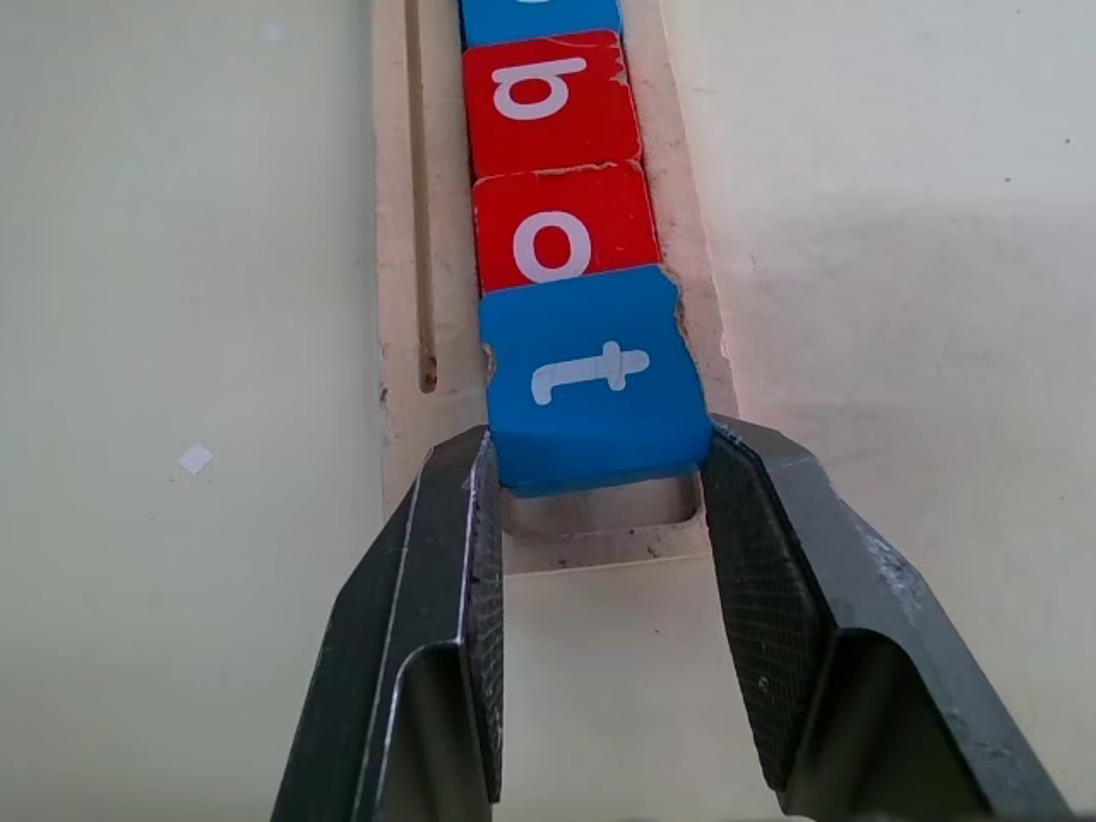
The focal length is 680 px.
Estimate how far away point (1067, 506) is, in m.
0.111
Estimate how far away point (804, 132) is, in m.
0.136
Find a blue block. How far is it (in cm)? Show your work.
Location: (595, 398)
Opposite edges: (489, 399), (693, 365)
Apparent size = √((693 − 489)² + (399 − 365)²) = 207 px
Actual size ≈ 3.0 cm
Depth = focal length × actual size ÷ apparent size = 680 × 3.0 ÷ 207 = 9.9 cm
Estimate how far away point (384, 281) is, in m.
0.125
